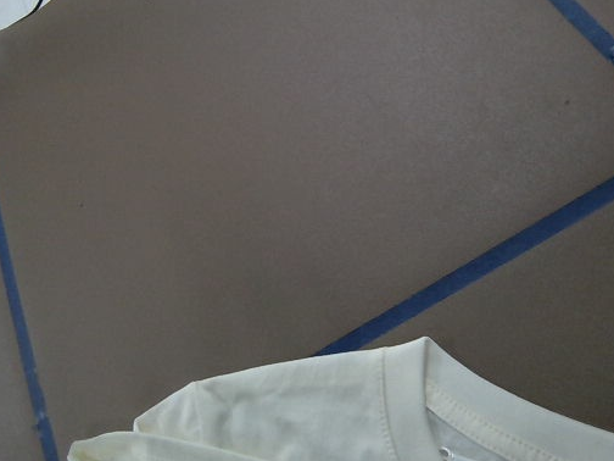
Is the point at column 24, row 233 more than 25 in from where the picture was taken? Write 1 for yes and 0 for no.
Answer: 0
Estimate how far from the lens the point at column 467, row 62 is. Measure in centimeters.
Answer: 32.5
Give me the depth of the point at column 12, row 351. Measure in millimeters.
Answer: 382
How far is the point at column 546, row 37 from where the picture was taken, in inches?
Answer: 12.3
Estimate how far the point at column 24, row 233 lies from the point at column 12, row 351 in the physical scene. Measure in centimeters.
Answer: 8.8
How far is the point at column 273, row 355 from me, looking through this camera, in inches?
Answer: 12.2
